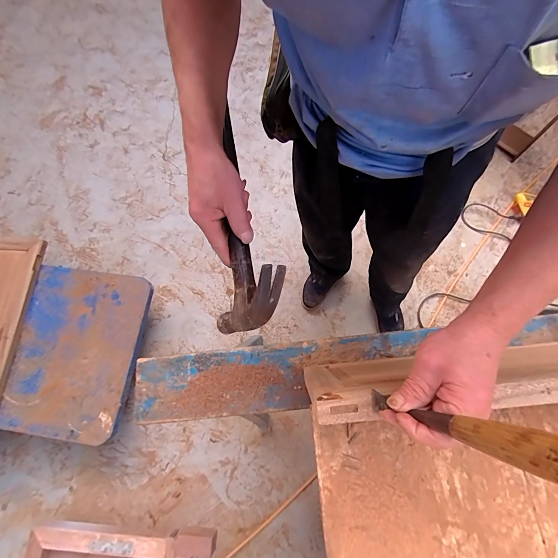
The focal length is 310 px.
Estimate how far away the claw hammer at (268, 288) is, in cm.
37.4
